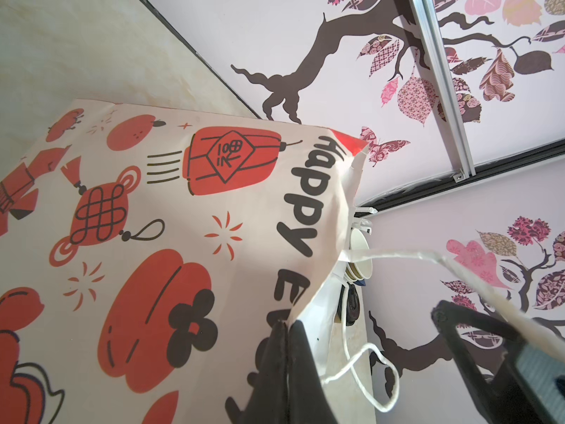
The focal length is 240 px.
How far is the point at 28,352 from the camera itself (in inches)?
4.65

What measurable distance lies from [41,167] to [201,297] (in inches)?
7.36

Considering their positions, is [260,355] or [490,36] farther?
[490,36]

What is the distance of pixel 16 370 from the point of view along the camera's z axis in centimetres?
11.6

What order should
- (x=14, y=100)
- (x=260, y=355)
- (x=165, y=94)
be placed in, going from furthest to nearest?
1. (x=165, y=94)
2. (x=14, y=100)
3. (x=260, y=355)

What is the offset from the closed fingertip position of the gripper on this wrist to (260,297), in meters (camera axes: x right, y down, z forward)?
(-0.010, -0.013, 0.007)

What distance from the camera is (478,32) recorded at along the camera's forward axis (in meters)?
0.496

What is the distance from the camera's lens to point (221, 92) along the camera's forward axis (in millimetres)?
547

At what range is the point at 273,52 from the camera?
55.2 cm

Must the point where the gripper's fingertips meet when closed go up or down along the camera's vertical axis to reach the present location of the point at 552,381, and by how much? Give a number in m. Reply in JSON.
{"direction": "down", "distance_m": 0.018}

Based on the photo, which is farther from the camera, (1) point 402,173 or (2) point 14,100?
(1) point 402,173

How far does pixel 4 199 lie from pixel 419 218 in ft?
3.389

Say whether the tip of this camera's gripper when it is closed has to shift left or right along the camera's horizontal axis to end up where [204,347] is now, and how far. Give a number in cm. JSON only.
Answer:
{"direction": "left", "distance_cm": 3.4}

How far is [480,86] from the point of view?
0.589 metres

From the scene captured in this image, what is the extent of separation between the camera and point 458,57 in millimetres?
538

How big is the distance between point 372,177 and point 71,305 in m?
0.938

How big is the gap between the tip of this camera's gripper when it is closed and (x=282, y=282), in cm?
2.0

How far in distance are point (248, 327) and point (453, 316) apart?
0.485 ft

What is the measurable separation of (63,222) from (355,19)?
59.8cm

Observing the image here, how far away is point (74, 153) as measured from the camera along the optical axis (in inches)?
7.18

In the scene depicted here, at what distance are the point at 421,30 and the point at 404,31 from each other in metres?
0.044

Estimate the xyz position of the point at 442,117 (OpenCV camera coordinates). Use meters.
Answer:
(0.472, -0.260, 0.686)

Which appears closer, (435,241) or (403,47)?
(403,47)

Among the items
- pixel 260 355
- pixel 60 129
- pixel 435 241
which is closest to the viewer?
pixel 260 355

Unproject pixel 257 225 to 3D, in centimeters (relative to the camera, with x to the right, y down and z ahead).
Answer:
(-1.2, 0.6, 11.9)

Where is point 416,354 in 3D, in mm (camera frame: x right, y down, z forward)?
(418, 416, 752)

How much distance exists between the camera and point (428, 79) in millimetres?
594
